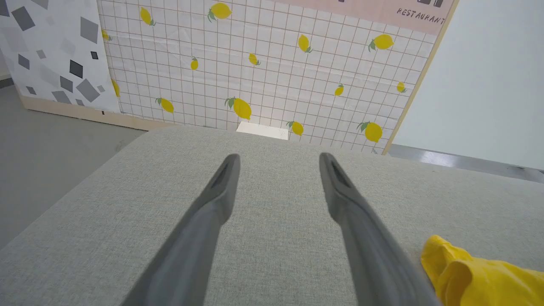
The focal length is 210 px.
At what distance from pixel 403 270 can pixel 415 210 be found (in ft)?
0.947

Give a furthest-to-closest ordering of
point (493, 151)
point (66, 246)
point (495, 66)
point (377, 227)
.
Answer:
1. point (493, 151)
2. point (495, 66)
3. point (66, 246)
4. point (377, 227)

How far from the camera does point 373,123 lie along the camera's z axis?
0.903 m

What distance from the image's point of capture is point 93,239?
0.650ft

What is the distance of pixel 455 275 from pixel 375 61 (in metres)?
0.780

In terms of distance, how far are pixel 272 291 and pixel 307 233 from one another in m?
0.071

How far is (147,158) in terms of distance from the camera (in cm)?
32.7

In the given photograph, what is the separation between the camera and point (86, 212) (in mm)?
225

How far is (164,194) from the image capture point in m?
0.258

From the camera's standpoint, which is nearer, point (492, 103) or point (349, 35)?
point (349, 35)

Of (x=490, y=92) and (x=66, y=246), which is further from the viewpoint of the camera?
(x=490, y=92)

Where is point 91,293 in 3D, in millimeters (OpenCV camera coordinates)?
(-147, 122, 159)

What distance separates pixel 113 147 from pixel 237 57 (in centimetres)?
67.7

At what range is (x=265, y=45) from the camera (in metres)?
0.775

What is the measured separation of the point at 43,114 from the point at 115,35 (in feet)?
2.301

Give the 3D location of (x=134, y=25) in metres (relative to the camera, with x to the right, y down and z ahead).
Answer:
(-0.521, -0.458, 0.771)

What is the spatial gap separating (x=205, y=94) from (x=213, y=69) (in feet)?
0.395

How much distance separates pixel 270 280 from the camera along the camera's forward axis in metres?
0.186

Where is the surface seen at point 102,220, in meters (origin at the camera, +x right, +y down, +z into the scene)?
(-0.183, 0.082, 0.218)

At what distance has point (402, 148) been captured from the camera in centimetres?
114.7

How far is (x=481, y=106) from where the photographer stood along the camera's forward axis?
0.980 metres

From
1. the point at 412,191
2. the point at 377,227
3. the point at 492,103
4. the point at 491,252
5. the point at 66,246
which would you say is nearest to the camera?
the point at 377,227

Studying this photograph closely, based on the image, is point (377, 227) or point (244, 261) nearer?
point (377, 227)
